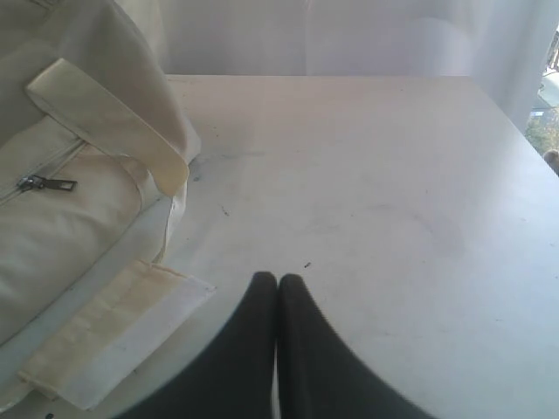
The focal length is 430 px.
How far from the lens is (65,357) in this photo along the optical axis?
0.28m

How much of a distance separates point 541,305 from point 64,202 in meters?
0.36

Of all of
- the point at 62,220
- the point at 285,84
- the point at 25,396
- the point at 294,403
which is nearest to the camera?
the point at 294,403

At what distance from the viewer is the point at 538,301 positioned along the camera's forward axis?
32.2 centimetres

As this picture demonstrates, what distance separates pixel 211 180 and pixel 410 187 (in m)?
0.21

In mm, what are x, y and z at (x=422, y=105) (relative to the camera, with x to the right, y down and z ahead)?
(206, -123, 619)

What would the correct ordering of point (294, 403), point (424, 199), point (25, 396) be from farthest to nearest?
point (424, 199), point (25, 396), point (294, 403)

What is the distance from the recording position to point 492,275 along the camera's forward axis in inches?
13.56

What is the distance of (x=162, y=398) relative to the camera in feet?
0.20

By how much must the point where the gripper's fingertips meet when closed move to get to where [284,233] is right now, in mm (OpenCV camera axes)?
(6, 7, 268)

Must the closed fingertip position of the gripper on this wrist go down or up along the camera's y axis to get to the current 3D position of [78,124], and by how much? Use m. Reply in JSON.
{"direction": "up", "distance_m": 0.087}

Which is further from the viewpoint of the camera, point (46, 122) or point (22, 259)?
point (46, 122)

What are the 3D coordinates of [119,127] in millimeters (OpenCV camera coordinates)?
(-137, -55, 374)

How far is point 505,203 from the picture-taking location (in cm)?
42.2

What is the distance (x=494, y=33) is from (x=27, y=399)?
2.525 feet

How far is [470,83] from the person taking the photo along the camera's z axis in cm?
68.3

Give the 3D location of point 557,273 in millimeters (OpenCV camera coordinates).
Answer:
(222, 66, 345)

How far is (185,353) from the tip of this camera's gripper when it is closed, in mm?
196

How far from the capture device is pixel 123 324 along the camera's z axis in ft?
0.97

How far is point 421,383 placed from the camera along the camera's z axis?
0.886 ft

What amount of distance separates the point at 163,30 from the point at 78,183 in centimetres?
47.0

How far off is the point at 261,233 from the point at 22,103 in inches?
8.66

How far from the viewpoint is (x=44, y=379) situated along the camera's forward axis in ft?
0.87

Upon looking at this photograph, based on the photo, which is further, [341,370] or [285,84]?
[285,84]

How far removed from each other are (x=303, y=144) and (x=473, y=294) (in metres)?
0.27

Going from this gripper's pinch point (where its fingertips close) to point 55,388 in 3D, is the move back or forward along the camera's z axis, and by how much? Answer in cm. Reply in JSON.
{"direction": "forward", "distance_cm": 13.8}

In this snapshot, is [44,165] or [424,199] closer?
[44,165]
